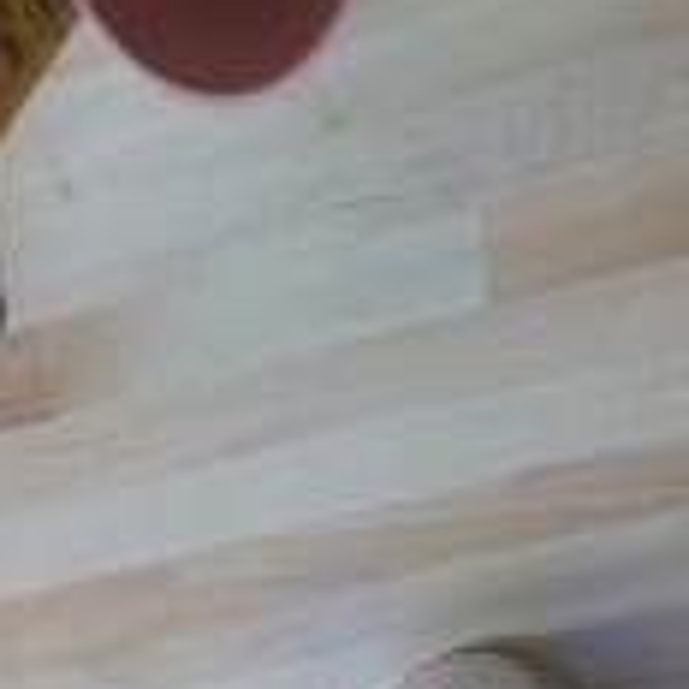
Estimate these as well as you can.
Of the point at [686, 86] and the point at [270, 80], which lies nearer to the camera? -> the point at [270, 80]
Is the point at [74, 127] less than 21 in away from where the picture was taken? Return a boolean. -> true
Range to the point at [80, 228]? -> approximately 12 in
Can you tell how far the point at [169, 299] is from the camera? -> approximately 12 in
